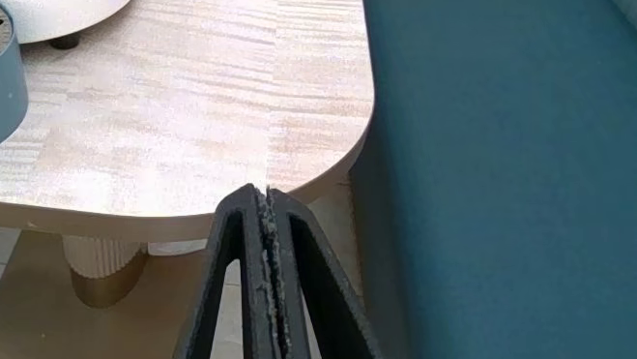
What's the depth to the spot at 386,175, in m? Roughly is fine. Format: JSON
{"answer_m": 0.92}
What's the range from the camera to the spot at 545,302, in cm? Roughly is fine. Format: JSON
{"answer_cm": 74}
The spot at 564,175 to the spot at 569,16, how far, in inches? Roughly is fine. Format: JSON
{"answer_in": 19}
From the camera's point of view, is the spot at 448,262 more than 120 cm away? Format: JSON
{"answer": false}
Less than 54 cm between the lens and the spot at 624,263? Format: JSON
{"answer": false}
